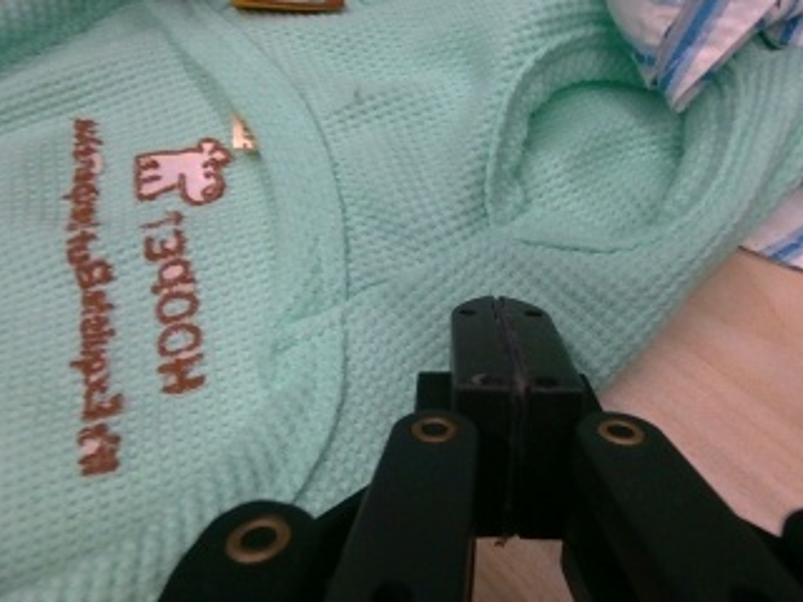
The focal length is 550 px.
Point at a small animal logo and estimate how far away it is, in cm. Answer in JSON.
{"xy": [179, 171], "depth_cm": 13.0}
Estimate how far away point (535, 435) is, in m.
0.072
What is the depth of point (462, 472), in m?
0.061
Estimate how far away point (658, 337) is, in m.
0.104
